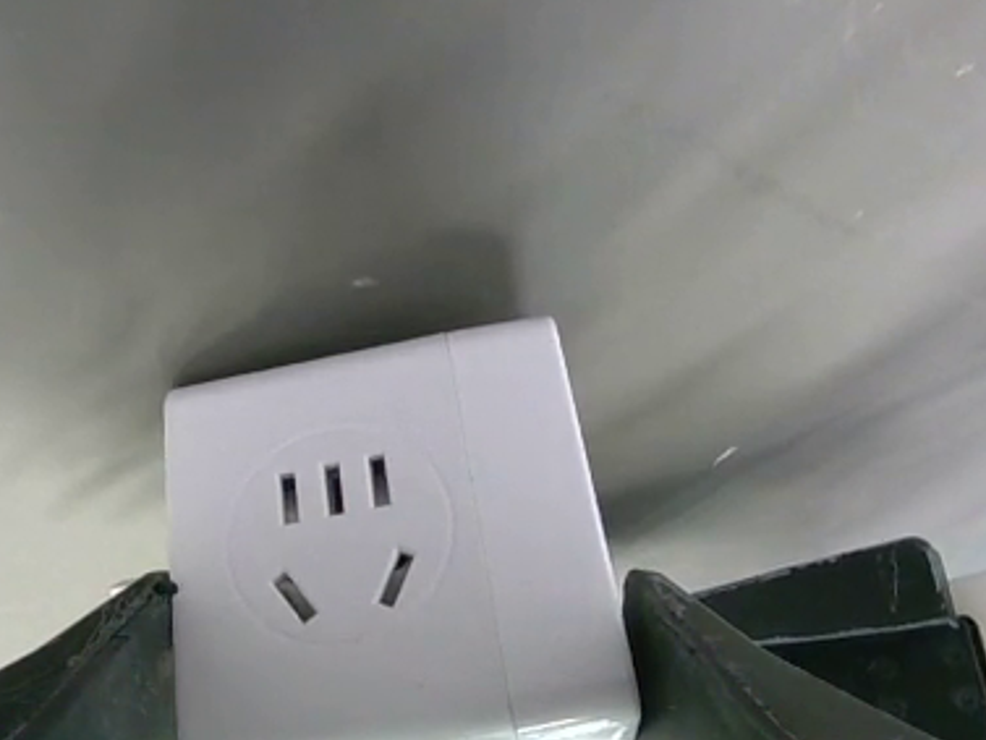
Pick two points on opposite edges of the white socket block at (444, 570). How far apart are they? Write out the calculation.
True size ≈ 5.7 cm
Edges: (177, 617), (605, 542)
Size in the image = √((605 − 177)² + (617 − 542)²) = 435 px
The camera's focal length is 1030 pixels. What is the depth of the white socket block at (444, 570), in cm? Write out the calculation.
Depth = focal length × true size ÷ size in the image = 1030 × 5.7 ÷ 435 = 13.5 cm
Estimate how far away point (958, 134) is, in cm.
16.2
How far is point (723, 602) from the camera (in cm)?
24.7
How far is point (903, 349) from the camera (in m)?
0.233
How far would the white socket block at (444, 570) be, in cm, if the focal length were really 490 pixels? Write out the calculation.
Depth = focal length × true size ÷ size in the image = 490 × 5.7 ÷ 435 = 6.4 cm
